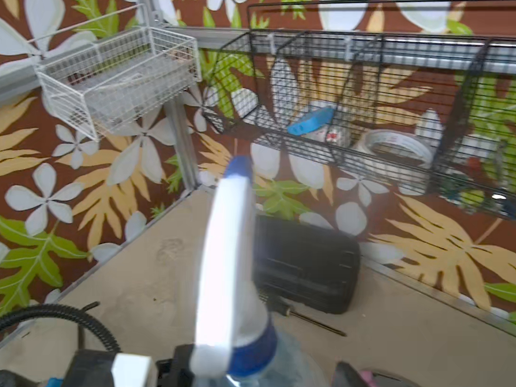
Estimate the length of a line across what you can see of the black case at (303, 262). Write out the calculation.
Real size: about 14.6 cm
Edges: (295, 301), (312, 226)
Apparent size = sqrt((312 - 295)^2 + (301 - 226)^2) = 77 px
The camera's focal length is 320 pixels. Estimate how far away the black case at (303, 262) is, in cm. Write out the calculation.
Depth = focal length * real size / apparent size = 320 * 14.6 / 77 = 60.7 cm
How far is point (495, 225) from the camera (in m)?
0.469
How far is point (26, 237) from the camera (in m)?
0.665
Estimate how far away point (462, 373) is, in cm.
46.8
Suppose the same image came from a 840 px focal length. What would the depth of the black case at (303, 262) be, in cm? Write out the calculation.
Depth = focal length * real size / apparent size = 840 * 14.6 / 77 = 159.3 cm
